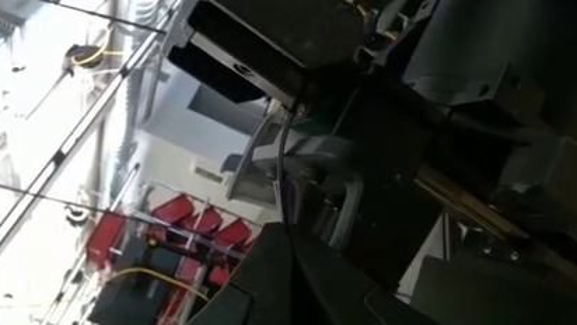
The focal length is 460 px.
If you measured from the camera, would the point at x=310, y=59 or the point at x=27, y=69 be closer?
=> point at x=310, y=59
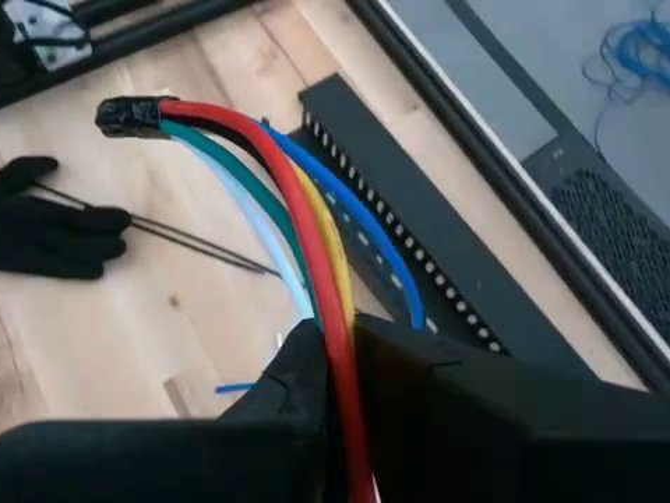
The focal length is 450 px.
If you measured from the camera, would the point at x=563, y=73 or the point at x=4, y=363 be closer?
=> point at x=4, y=363
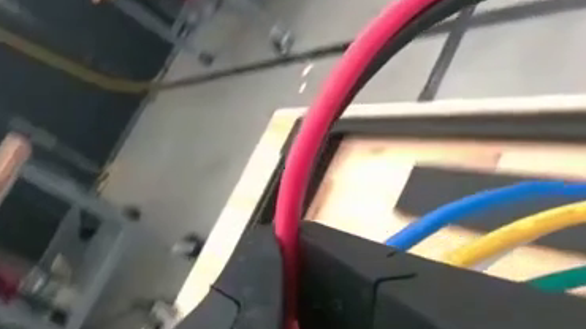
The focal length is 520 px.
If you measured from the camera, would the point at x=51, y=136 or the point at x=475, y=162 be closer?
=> point at x=475, y=162
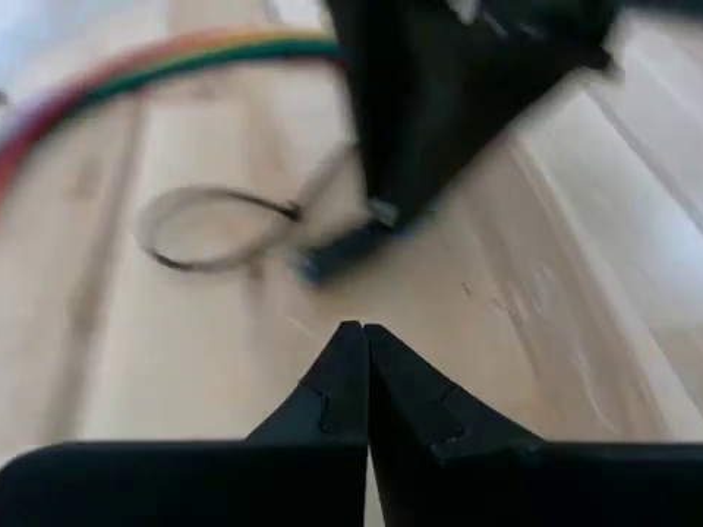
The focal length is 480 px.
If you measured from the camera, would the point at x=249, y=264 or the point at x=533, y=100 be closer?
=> point at x=533, y=100
